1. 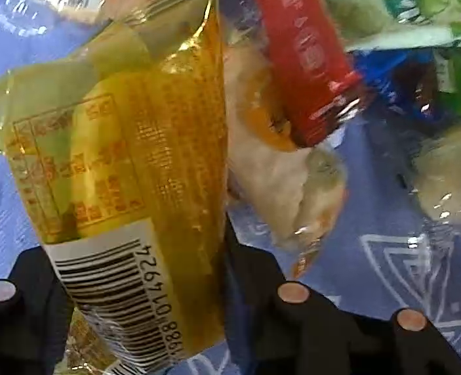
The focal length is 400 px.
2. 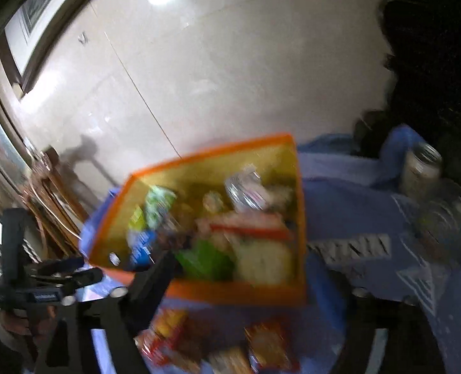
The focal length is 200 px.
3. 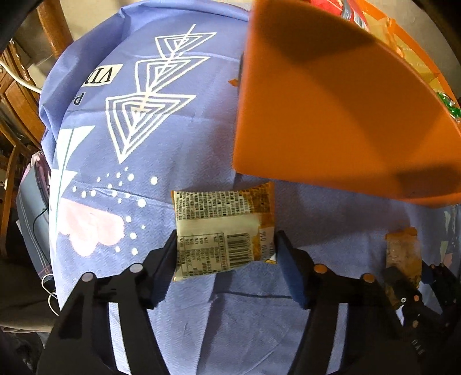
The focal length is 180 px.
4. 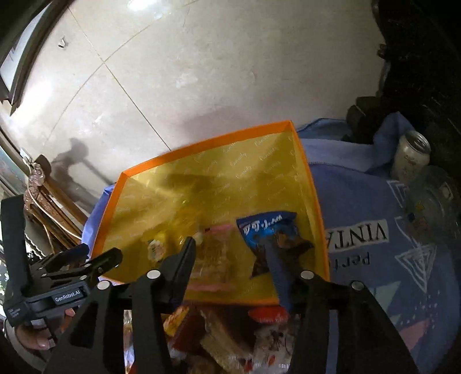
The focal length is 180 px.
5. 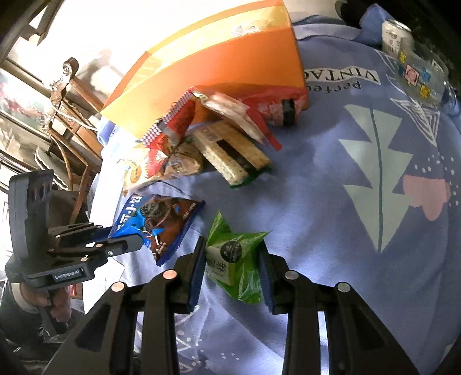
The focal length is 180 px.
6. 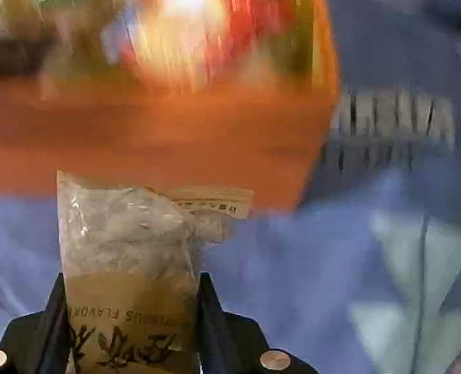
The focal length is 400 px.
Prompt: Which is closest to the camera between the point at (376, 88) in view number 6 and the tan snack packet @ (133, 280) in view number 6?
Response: tan snack packet @ (133, 280) in view number 6

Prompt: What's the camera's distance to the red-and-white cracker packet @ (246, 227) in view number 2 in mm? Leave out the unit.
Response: 202

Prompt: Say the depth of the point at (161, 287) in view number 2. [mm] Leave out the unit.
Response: 84

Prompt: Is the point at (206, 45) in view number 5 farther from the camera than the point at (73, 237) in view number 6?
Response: Yes

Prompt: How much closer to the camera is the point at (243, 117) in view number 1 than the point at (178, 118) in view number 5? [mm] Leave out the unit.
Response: 29

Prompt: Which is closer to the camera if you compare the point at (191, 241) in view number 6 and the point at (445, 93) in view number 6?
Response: point at (191, 241) in view number 6

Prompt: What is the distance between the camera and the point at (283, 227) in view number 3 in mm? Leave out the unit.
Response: 126

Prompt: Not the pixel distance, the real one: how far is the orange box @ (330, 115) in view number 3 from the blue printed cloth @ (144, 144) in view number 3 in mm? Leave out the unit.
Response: 139

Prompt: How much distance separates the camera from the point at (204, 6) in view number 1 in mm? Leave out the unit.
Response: 79

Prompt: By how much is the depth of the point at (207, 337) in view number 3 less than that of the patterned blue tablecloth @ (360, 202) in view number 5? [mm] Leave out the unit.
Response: 32

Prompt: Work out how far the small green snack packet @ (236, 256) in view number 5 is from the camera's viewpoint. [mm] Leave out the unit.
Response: 103

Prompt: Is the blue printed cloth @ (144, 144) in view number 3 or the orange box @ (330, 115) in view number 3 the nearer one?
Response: orange box

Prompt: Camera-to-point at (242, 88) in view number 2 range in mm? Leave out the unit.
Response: 326

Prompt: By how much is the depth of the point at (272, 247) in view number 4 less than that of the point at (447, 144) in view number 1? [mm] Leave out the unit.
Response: 108

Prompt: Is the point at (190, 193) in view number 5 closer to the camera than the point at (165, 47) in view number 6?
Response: No

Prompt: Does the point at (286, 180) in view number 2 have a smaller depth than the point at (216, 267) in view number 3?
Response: No

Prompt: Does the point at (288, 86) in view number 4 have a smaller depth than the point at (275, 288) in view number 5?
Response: No

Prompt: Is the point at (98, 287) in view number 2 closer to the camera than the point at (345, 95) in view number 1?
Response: No

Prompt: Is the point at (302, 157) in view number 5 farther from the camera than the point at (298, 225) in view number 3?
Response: Yes

